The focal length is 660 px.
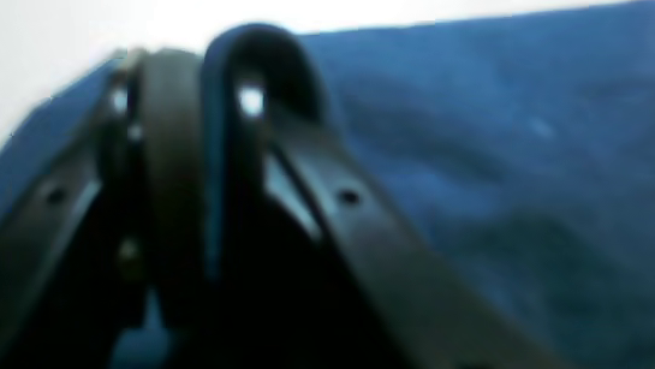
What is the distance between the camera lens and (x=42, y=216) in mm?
76

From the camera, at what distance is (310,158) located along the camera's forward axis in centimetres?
9.1

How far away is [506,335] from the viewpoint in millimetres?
67

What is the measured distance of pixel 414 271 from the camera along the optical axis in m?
0.07

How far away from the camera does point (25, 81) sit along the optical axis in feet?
0.93

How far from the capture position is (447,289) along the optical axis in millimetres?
72
